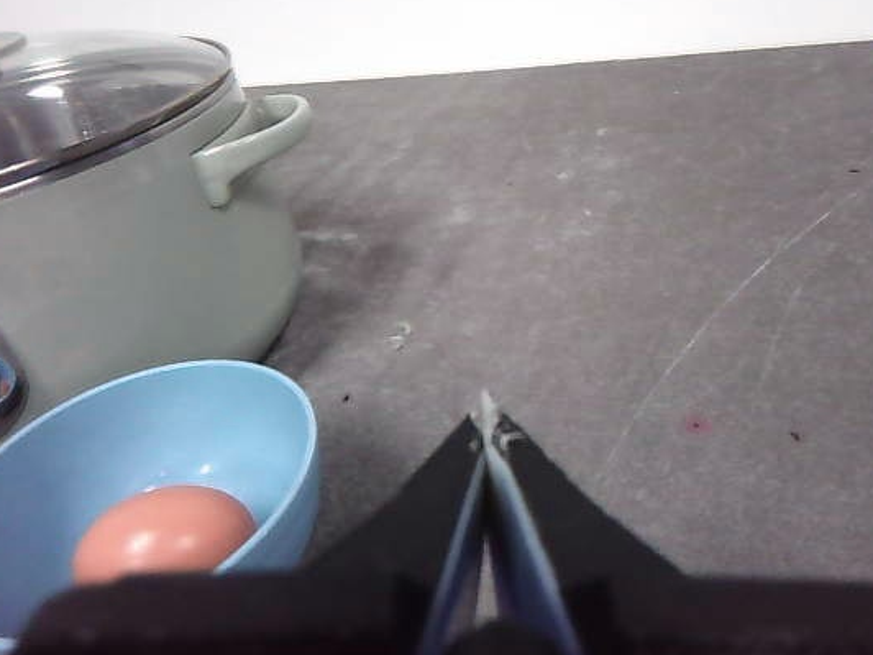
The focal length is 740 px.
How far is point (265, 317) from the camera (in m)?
0.35
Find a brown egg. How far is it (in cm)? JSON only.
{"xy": [166, 532], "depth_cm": 24.5}
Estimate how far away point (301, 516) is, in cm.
23.2
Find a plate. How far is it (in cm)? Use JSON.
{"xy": [48, 496], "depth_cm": 27.0}
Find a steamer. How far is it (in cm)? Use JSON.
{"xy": [115, 258], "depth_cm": 28.3}
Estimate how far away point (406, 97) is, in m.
0.74
